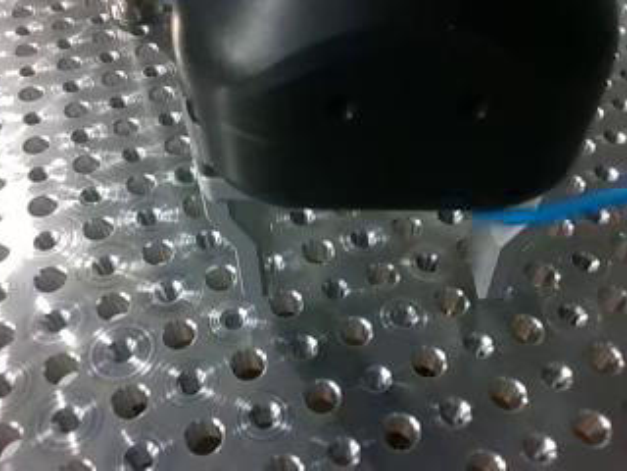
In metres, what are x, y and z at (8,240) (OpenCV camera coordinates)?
(-0.087, 0.001, 0.173)

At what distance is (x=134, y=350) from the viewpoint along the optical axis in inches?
5.94

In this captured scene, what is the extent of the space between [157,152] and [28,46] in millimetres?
84

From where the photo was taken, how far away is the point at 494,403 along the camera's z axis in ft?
0.474

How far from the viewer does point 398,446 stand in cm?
13.9

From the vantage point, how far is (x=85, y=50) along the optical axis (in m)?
0.234

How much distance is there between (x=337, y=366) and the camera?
5.84 inches

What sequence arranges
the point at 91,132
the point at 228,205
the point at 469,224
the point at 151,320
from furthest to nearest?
1. the point at 91,132
2. the point at 469,224
3. the point at 151,320
4. the point at 228,205

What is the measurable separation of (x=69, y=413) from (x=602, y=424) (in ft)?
0.412

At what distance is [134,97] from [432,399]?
147mm

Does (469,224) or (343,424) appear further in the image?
(469,224)

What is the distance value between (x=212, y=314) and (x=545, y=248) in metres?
0.097

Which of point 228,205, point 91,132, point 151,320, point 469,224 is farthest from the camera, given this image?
point 91,132

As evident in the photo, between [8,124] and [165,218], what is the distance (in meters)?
0.071

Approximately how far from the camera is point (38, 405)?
14.1cm

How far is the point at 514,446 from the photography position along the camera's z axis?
0.443 feet

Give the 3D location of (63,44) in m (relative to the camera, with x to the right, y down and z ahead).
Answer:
(-0.098, -0.075, 0.239)

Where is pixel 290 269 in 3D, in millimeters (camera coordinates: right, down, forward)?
(-6, 10, 167)

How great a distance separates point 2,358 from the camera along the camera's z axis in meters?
0.149

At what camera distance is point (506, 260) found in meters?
0.150

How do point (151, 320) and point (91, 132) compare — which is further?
point (91, 132)

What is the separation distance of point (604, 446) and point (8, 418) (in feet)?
0.453
